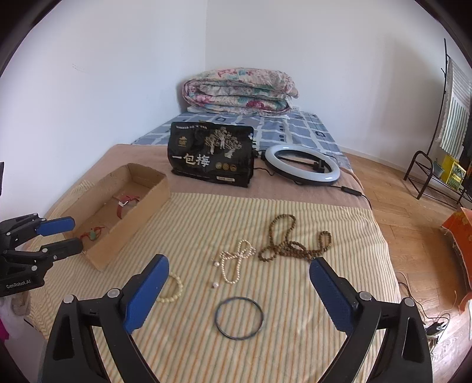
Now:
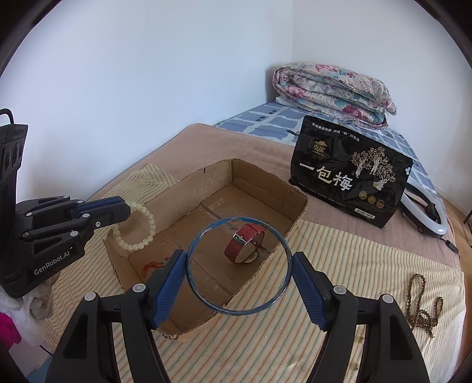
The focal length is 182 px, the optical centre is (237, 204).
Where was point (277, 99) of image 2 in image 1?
[189, 108]
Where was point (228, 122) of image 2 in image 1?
[142, 138]
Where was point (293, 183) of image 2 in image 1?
[174, 171]
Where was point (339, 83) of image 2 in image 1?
[239, 82]
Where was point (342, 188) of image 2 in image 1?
[203, 165]
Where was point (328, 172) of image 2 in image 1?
[191, 157]
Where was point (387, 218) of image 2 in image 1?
[246, 178]
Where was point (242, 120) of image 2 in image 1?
[154, 134]
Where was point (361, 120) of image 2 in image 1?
[265, 110]
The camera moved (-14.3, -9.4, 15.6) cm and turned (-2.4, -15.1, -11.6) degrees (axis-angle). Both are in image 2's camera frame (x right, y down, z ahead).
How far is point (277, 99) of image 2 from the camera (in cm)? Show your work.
Match in image 1: (189, 108)
Lens distortion: too large to triangulate
Estimated depth: about 95.1 cm
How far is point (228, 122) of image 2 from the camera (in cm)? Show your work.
Match in image 1: (142, 138)
Lens distortion: too large to triangulate
Estimated depth: about 70.2 cm
